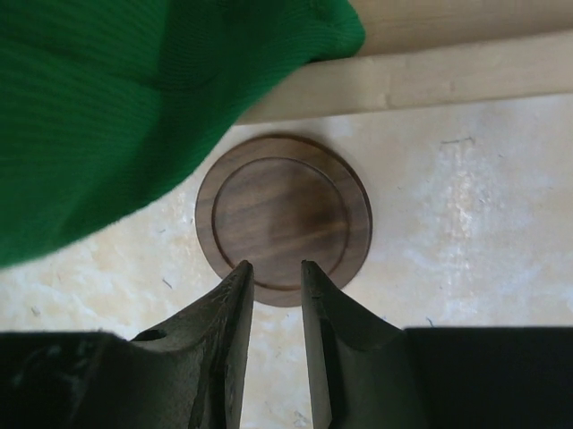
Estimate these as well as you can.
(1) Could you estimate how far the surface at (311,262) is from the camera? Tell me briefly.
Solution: Roughly 13.9 centimeters from the viewpoint.
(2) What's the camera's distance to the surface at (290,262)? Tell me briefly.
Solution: 17.9 centimeters, roughly.
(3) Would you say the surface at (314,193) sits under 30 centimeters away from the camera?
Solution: Yes
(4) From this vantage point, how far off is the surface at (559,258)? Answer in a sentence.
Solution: Its depth is about 15.9 centimeters.
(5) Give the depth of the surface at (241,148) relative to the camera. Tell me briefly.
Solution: About 16.7 centimeters from the camera.
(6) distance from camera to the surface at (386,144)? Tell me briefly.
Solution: Roughly 15.9 centimeters.
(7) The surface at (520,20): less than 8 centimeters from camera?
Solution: No
